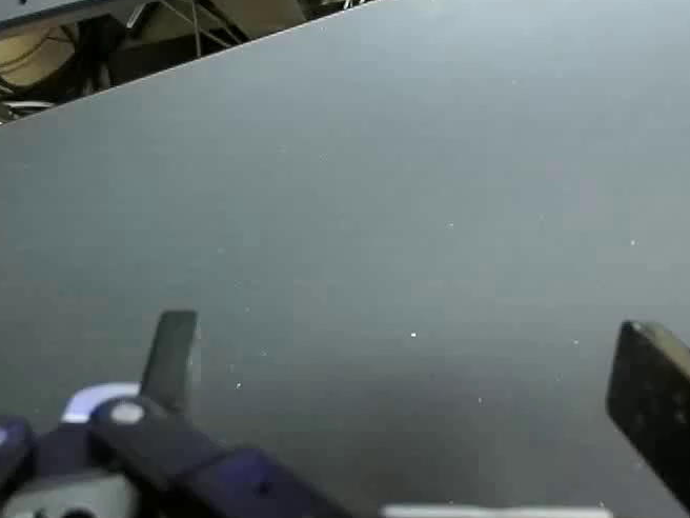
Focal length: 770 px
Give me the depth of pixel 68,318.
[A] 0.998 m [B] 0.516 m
B
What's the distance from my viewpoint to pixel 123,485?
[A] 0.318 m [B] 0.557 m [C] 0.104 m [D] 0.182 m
C
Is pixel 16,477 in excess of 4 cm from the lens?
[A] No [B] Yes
B
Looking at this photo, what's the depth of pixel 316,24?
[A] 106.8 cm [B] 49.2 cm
B
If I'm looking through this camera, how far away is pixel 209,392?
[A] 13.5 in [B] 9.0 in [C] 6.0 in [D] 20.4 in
D
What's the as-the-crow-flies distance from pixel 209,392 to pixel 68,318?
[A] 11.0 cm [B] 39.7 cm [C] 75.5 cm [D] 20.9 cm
A
